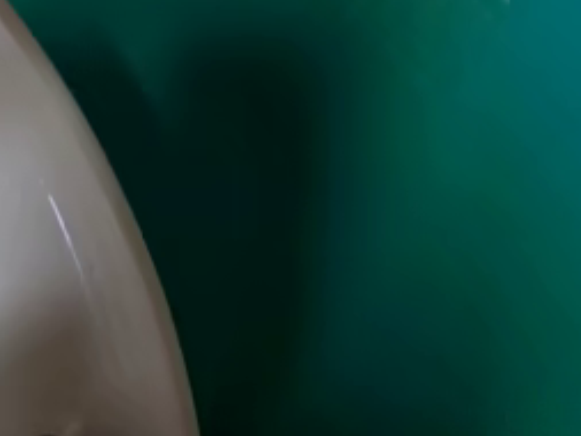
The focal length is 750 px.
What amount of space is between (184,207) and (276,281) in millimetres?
14

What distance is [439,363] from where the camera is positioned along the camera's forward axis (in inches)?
3.78

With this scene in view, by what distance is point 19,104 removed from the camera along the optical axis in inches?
3.29

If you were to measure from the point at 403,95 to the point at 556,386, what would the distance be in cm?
4.0

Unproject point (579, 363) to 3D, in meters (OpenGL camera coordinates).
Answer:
(0.033, -0.017, -0.096)

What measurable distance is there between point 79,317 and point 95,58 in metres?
0.032

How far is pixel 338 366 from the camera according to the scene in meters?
0.096

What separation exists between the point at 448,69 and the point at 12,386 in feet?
0.212

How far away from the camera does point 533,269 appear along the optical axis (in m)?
0.094

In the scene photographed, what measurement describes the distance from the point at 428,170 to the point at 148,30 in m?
0.037

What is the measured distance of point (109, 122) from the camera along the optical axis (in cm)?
8.9

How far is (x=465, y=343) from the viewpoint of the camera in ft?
0.313

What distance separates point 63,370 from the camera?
0.291 ft

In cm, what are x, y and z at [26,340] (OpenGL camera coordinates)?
(-3.3, -1.5, -8.9)

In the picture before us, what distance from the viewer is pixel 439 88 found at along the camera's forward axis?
9.0 centimetres

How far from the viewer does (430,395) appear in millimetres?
97

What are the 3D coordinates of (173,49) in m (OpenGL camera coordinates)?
(-0.014, 0.020, -0.088)
